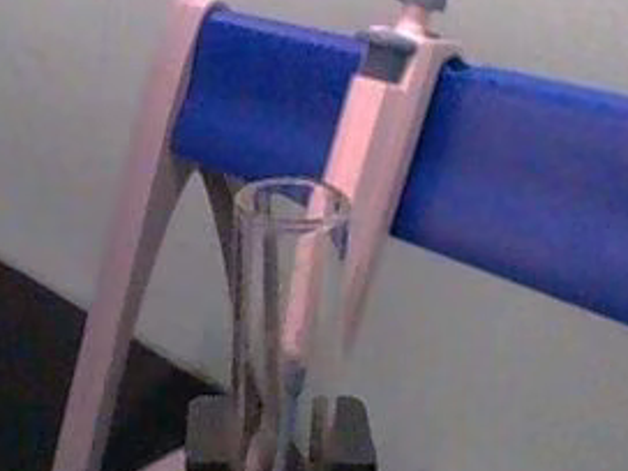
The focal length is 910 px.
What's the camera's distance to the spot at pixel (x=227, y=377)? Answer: 24.0 in
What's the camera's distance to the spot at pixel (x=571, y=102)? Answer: 11.8 in
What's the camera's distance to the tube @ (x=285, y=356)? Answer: 5.2 in
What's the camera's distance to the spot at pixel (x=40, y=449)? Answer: 20.8 in
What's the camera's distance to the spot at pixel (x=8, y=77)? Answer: 27.5 in
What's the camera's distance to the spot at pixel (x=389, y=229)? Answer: 13.0 in
